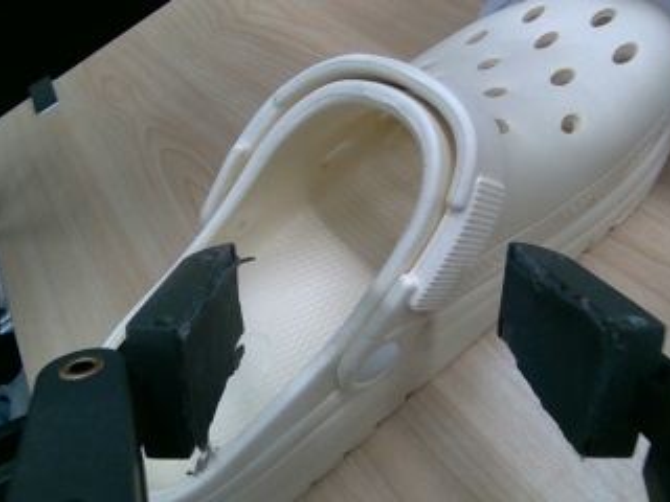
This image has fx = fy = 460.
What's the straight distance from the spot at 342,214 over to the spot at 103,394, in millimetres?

roughly 154 millimetres

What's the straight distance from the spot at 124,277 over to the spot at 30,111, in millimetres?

roughly 222 millimetres

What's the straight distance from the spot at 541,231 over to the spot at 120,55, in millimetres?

roughly 369 millimetres

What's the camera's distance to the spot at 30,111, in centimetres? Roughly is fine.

roughly 37 centimetres

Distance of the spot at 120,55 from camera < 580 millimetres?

yes

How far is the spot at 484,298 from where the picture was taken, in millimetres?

roughly 158 millimetres

